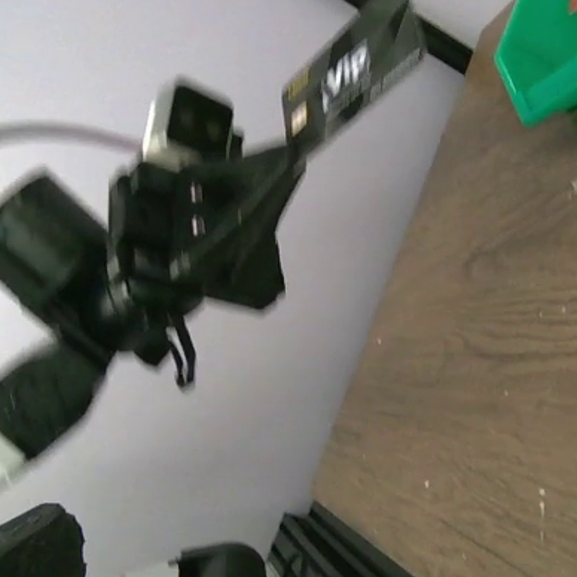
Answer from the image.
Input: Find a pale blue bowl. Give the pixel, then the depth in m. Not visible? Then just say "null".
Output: null
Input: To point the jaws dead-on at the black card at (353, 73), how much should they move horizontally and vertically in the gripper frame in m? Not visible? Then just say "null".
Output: 0.000m to the right, then 0.067m up
